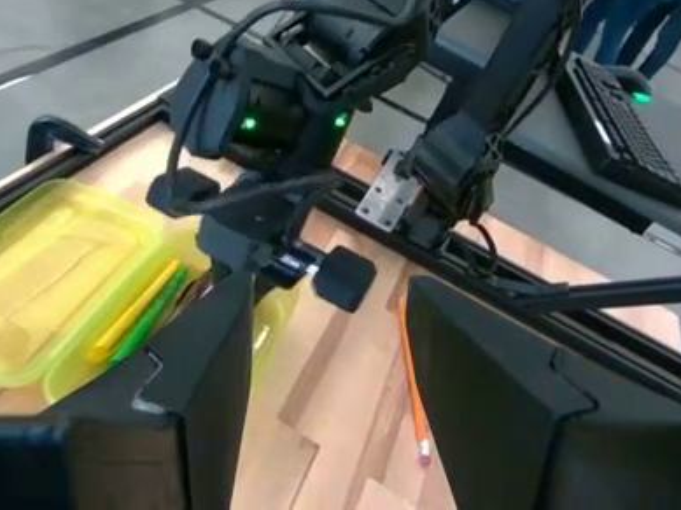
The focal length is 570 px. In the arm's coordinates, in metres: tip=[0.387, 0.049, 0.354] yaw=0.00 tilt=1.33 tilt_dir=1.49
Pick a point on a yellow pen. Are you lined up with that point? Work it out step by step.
Yellow pen: pixel (102, 351)
Spot straight below the gripper: below the picture
Offset right in the picture ≈ -0.054 m
Offset up in the picture ≈ 0.230 m
Picture right, in the arm's axes = (cos(yaw), sin(yaw)) = (cos(0.00), sin(0.00)) = (1.000, 0.000)
Picture up, in the arm's axes = (-sin(yaw), cos(yaw)) = (0.000, 1.000)
Move = offset right × picture right + offset up × picture up = -0.054 × (1.000, 0.000) + 0.230 × (0.000, 1.000) = (-0.054, 0.230) m
Target = tip + move = (0.387, 0.049) + (-0.054, 0.230) = (0.333, 0.279) m
Length of the move = √((-0.054)² + 0.230²) = 0.236 m
Lined up (within 0.02 m)? 0.236 ≥ 0.02, so no
